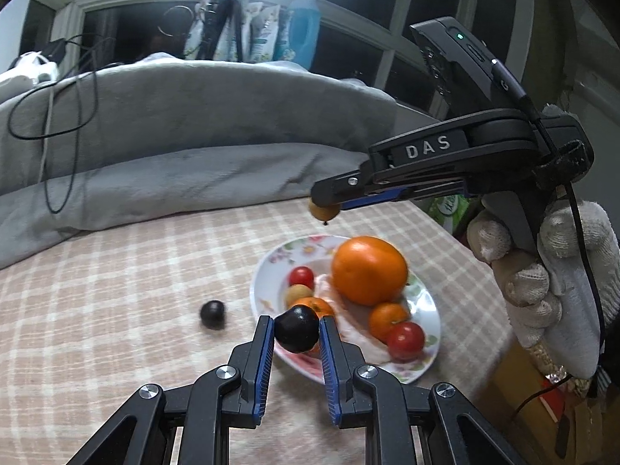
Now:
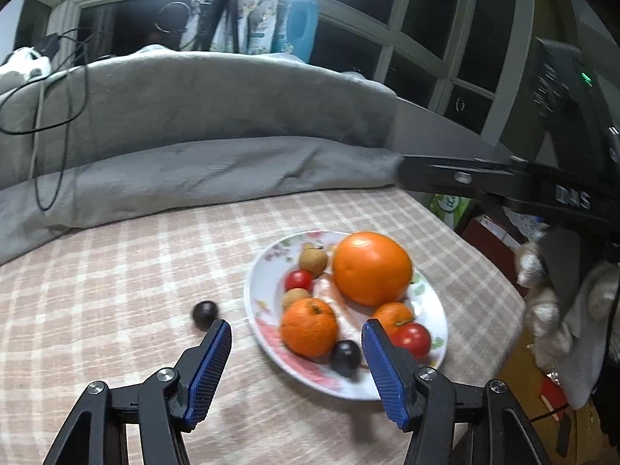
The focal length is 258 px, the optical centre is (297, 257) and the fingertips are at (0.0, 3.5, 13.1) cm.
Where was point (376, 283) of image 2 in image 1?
[373, 285]
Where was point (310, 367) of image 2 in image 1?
[310, 362]
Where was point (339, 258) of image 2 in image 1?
[339, 261]
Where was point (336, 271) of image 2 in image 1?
[336, 273]
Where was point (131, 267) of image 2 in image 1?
[141, 269]
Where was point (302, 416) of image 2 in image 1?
[303, 408]
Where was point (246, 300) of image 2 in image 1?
[251, 299]
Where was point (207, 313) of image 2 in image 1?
[214, 312]
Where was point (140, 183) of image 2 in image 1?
[148, 188]
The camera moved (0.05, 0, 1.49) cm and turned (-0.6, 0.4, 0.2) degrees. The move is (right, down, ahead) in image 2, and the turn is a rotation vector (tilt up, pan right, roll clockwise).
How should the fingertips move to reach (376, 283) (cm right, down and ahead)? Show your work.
Same point in image 1: (373, 285)
Lens distortion: small
Without the rotation = (373, 285) rotated by (0.6, -0.4, -0.2) degrees = (371, 282)
Parallax in x = 371 - 376 = -5 px, too small to triangulate
Depth ≈ 20.2 cm
Right of the camera ≈ 6.4 cm
Down from the camera ≈ 2.1 cm
Offset = (right, down, depth) - fingertips = (6.4, 2.1, 20.2) - (0.0, 3.5, 13.1) = (6.4, -1.4, 7.1) cm
Between the fingers? no
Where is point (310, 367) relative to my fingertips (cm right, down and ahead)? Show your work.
Same point in image 1: (310, 362)
Lens distortion: small
Without the rotation = (310, 362) rotated by (0.6, -0.4, -0.2) degrees = (309, 359)
Parallax in y = 359 - 367 = -8 px, too small to triangulate
Depth ≈ 15.9 cm
Right of the camera ≈ 0.9 cm
Down from the camera ≈ 7.3 cm
Offset = (right, down, depth) - fingertips = (0.9, 7.3, 15.9) - (0.0, 3.5, 13.1) = (0.9, 3.8, 2.8) cm
Between the fingers? no
